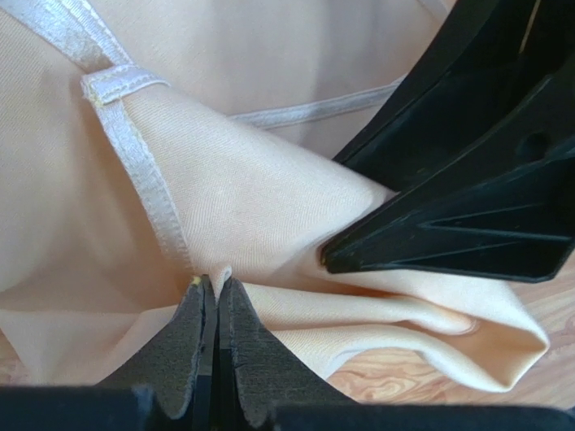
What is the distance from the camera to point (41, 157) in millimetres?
153

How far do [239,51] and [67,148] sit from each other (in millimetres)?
86

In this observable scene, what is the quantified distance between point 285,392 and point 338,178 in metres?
0.115

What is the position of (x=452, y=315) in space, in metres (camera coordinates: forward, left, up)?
(0.208, -0.061, -0.038)

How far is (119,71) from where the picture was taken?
0.167 m

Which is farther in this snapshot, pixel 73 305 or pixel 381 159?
pixel 381 159

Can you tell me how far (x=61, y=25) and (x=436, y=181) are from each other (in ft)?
0.412

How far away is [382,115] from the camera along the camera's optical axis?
0.202 meters

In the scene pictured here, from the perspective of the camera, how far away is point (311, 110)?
0.792ft

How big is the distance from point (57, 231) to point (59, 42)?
5.9 cm

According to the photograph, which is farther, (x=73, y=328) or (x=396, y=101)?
(x=396, y=101)

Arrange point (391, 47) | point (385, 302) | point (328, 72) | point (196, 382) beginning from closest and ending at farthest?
1. point (196, 382)
2. point (385, 302)
3. point (328, 72)
4. point (391, 47)

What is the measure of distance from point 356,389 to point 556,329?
0.261 metres

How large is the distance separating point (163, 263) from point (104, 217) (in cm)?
2.5

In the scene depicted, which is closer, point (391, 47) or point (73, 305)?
point (73, 305)

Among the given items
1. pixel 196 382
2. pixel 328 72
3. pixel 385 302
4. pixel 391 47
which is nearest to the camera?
pixel 196 382

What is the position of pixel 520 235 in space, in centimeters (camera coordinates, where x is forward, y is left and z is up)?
(18.3, -7.6, -0.7)

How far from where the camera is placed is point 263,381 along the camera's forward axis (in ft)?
0.254

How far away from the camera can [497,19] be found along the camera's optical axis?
0.175 metres

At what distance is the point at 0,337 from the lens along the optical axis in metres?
0.150

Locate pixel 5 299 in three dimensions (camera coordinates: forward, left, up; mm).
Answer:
(145, 83, -25)

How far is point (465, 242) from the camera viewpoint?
7.43 inches

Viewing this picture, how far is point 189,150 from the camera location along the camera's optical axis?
165 mm
